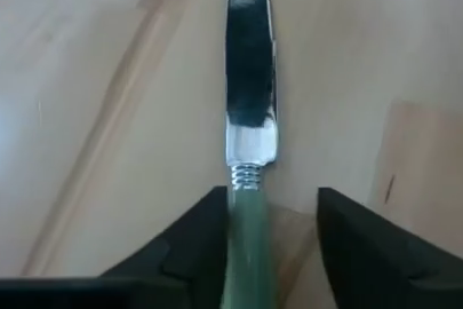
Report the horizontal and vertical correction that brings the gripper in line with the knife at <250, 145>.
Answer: left: 0.007 m, up: 0.012 m
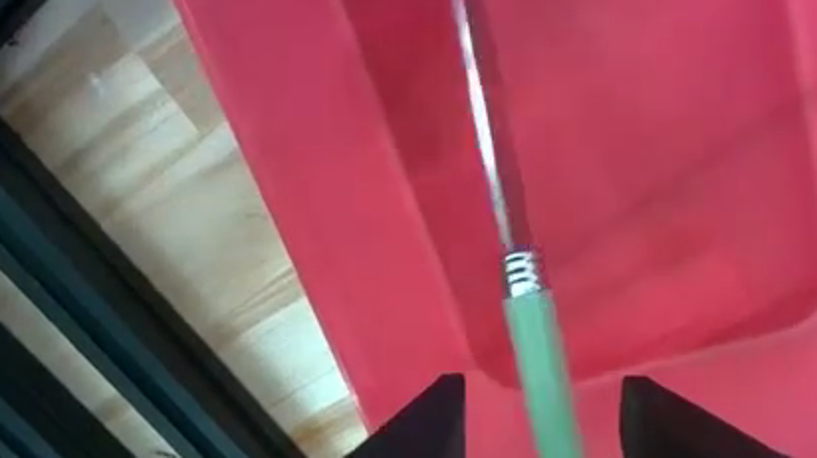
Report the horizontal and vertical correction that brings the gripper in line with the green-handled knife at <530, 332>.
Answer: left: 0.002 m, up: 0.005 m
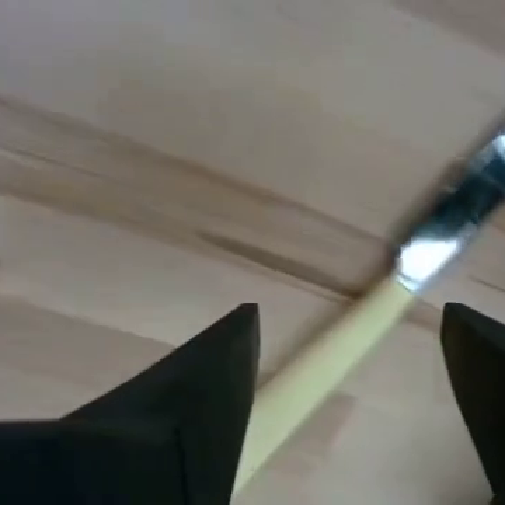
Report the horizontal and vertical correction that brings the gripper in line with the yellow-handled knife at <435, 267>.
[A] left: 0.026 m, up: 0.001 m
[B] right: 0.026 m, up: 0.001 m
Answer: [B]
